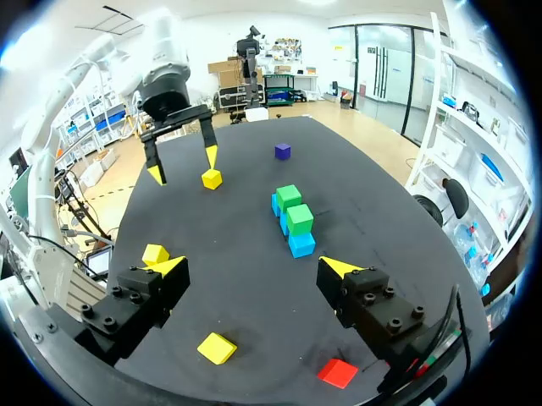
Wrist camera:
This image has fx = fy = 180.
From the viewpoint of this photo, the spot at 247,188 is 14.9 inches away.
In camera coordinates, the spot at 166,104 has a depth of 8.5 inches.
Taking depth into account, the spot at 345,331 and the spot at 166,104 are 15.7 inches apart.
